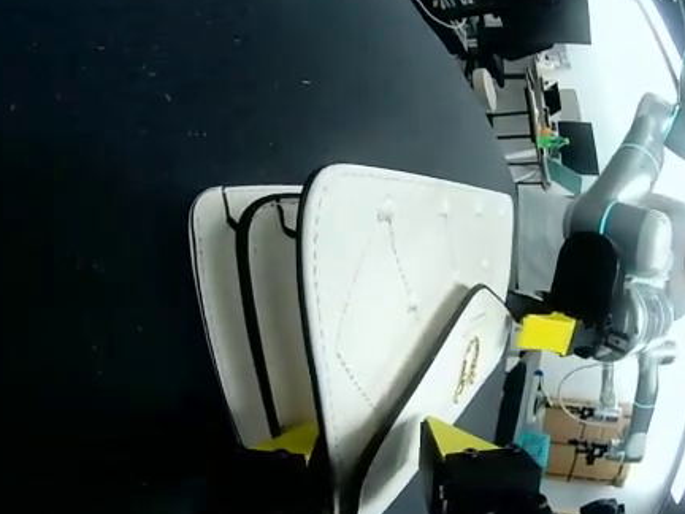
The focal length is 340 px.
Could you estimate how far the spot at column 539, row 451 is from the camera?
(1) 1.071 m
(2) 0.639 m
1
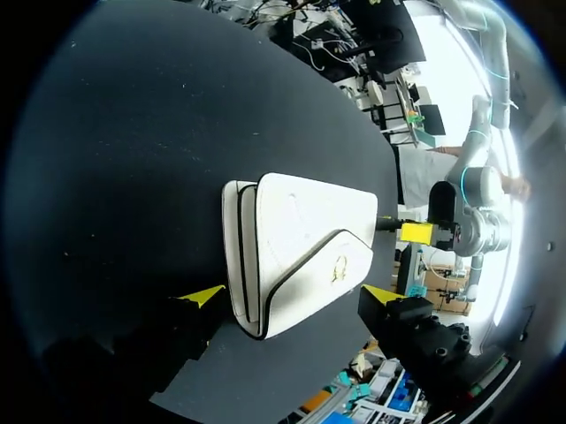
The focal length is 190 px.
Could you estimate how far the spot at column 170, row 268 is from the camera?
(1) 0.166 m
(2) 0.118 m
2
